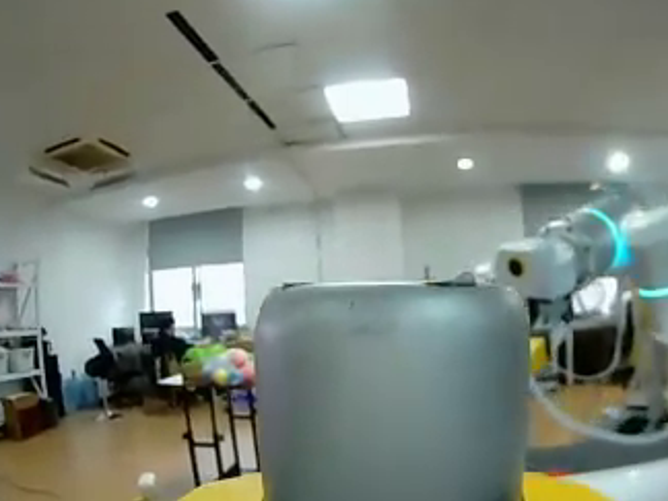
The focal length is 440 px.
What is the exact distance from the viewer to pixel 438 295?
0.072 metres

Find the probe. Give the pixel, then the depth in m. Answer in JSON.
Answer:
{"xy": [392, 440], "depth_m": 0.066}

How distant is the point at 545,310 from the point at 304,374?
1.405ft

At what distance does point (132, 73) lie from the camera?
2505 millimetres

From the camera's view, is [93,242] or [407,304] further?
[93,242]

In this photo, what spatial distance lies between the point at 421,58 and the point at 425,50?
114mm

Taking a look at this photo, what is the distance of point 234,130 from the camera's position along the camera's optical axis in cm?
365.2

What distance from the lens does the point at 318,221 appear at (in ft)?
17.110

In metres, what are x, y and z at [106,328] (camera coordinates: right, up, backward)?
(-2.877, -0.895, -4.877)

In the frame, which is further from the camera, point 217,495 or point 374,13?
point 374,13

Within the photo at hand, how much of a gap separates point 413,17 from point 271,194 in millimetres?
3226

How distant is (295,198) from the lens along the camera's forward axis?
5284 mm

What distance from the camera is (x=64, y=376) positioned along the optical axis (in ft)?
13.647

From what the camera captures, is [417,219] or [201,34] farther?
[417,219]

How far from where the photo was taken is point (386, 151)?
13.525 feet

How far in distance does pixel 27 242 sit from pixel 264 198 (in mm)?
2903

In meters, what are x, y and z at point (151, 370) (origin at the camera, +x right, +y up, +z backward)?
(-2.117, -1.296, -4.552)

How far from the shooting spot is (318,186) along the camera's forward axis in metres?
4.939
